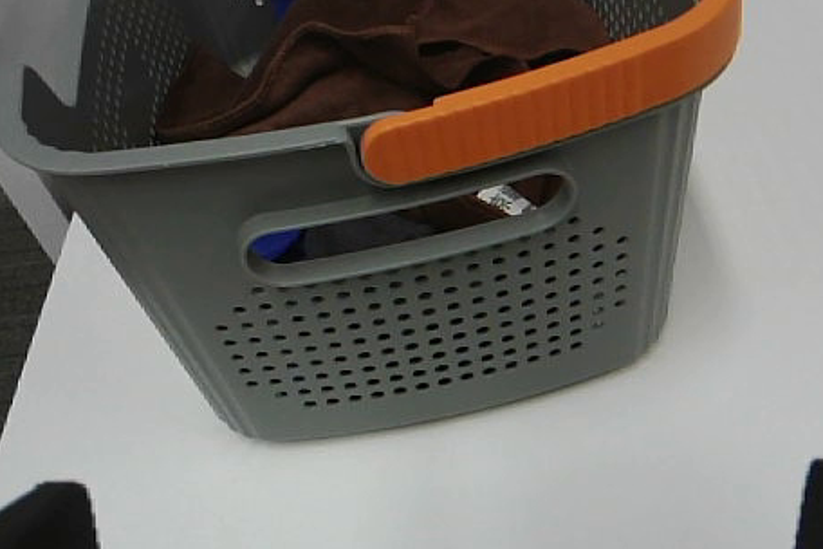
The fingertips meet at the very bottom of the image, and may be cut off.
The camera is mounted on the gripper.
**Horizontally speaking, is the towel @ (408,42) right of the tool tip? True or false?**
false

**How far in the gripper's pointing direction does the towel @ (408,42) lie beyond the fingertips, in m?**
0.358 metres

